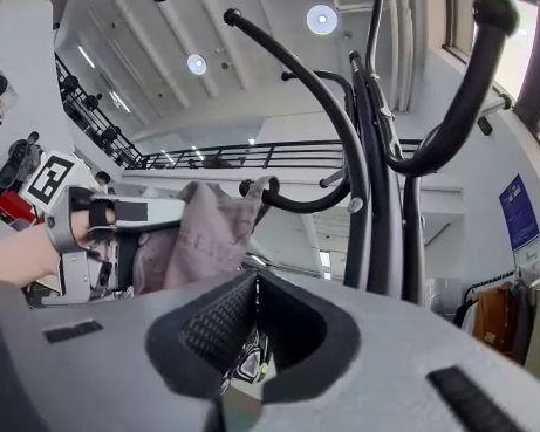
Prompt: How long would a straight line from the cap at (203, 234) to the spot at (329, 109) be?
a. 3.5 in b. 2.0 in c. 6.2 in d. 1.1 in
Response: c. 6.2 in

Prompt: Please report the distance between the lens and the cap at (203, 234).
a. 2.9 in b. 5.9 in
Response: b. 5.9 in

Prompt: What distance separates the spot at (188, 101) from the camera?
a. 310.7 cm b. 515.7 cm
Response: b. 515.7 cm

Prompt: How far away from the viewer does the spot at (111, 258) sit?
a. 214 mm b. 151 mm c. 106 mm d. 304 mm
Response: b. 151 mm

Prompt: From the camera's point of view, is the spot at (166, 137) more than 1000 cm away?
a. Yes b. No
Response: b. No

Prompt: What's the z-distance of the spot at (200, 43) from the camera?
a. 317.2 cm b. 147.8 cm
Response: a. 317.2 cm

